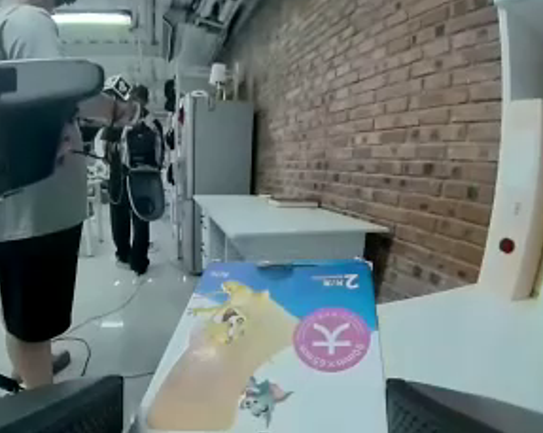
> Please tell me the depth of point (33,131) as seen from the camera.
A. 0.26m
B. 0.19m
B
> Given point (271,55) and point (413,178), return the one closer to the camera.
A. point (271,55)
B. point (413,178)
B
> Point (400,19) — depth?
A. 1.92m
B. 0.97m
B
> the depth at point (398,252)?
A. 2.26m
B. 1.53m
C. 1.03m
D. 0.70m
C
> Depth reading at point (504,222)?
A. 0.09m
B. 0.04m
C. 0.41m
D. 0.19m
C
